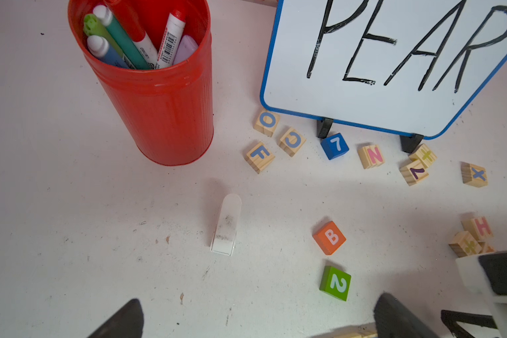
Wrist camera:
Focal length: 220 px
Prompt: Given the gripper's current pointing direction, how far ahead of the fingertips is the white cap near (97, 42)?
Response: around 13.9 centimeters

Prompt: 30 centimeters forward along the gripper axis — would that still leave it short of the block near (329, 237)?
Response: no

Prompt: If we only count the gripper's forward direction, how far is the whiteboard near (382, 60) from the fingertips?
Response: around 26.0 centimeters

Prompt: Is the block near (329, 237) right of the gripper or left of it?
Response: right

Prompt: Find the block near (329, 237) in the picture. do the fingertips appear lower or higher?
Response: lower

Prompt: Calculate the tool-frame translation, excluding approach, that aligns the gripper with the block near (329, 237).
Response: right 10.4 centimeters and down 9.8 centimeters

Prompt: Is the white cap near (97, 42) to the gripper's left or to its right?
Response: left

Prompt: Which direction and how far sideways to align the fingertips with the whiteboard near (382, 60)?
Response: right 17.0 centimeters

